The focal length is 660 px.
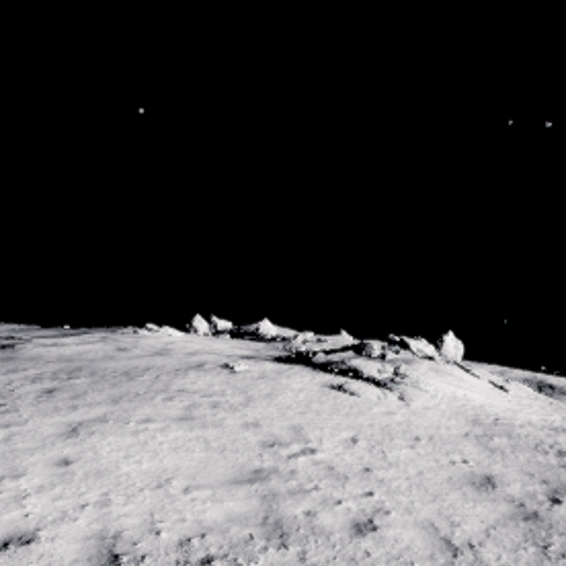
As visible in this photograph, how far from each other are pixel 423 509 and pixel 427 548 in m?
1.38

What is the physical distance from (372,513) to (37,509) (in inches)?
168

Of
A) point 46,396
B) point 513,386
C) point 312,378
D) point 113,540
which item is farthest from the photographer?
point 513,386

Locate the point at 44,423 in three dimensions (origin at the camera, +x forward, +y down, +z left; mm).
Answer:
(10988, 2358, 3983)

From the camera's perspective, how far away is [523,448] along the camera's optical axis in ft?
47.0

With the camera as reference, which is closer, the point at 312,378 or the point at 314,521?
the point at 314,521

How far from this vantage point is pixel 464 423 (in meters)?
15.4

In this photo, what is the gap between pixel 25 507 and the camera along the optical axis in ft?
25.2

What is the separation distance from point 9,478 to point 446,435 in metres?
8.95

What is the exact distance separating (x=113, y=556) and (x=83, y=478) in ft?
6.96

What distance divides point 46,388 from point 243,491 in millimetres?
5973

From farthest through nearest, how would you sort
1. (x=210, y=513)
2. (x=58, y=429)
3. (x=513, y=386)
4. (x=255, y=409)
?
(x=513, y=386), (x=255, y=409), (x=58, y=429), (x=210, y=513)

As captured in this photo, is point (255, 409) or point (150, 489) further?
point (255, 409)

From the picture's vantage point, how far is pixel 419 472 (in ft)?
37.3

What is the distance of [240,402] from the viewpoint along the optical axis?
13776 millimetres

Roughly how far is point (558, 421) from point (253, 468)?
12718 millimetres

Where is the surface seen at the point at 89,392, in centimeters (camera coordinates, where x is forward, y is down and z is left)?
(1329, 224, 392)

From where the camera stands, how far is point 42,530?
7.20 metres

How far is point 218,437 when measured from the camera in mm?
11415

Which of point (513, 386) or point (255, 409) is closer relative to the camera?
point (255, 409)

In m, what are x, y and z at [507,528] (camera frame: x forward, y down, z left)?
(9.30, 3.36, -3.04)

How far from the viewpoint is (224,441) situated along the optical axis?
37.0 feet

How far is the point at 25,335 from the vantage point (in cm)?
2176
